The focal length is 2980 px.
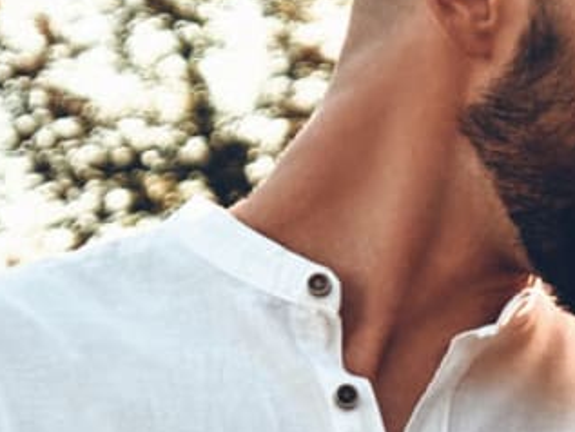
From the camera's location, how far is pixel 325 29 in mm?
23288

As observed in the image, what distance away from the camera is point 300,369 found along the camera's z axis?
2.58m

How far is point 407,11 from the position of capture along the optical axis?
2.72 m

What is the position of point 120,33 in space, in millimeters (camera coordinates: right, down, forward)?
(-1310, -1455, 24151)

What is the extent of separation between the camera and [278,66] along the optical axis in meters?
23.7

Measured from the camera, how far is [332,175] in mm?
2710

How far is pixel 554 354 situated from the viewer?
9.12 ft

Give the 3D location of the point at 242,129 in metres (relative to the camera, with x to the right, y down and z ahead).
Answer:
(-0.34, -0.67, 23.24)

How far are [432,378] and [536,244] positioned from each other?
16cm

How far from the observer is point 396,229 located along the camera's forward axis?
2683 millimetres

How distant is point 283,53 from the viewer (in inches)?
930

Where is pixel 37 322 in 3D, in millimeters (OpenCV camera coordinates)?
(-210, 90, 2598)

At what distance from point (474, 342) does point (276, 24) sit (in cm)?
2121

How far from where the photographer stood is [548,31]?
2664mm

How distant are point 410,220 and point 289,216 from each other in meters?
0.11

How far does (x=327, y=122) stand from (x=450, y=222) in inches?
5.8

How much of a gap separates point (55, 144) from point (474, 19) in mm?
20883
